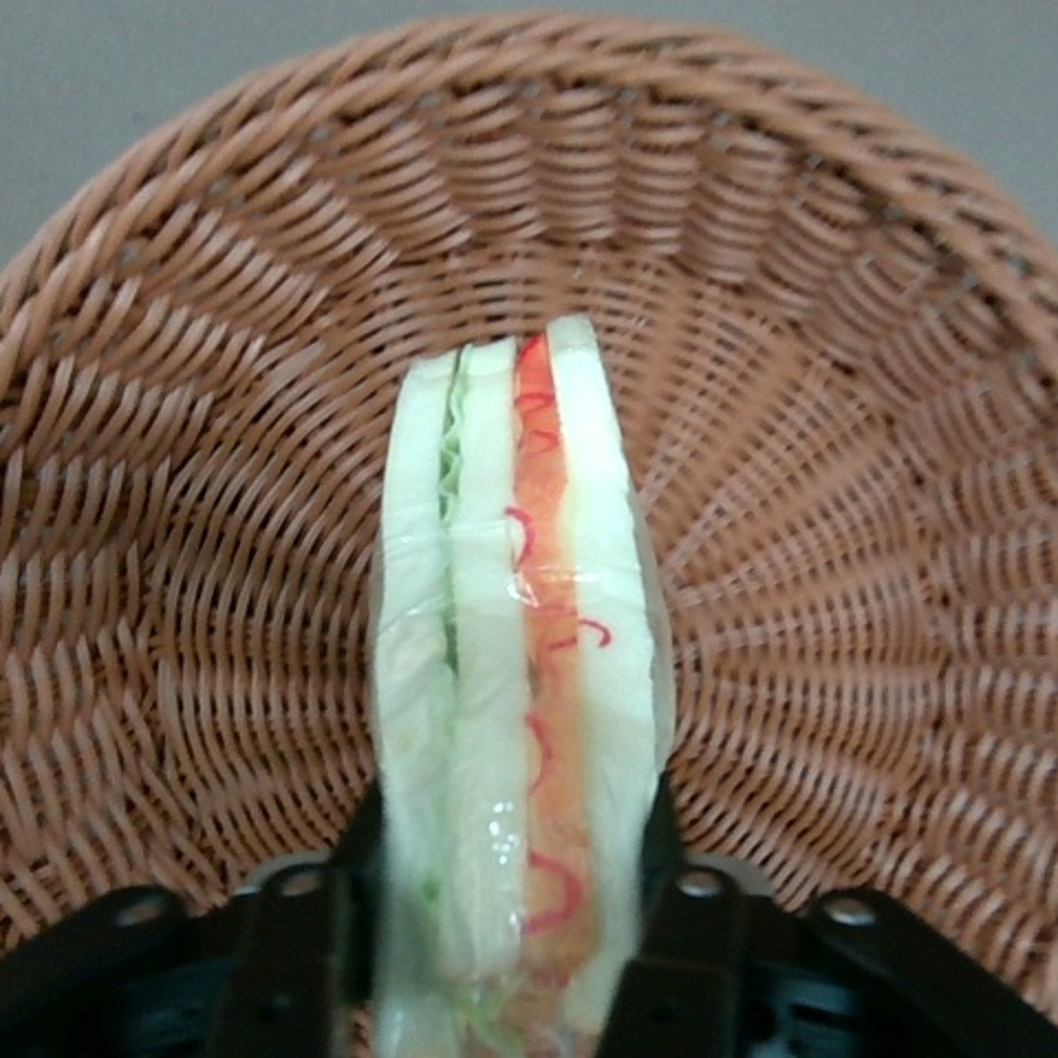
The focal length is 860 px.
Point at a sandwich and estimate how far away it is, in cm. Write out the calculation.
Pixel: (521, 686)
Endpoints: (373, 686), (673, 686)
Apparent span = 673 - 373 = 300 px
True span: about 5.0 cm
Distance from the camera = focal length * true span / apparent span = 860 * 5.0 / 300 = 14.3 cm
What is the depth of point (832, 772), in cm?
23.7
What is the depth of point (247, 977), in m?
0.092
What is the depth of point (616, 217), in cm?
21.1
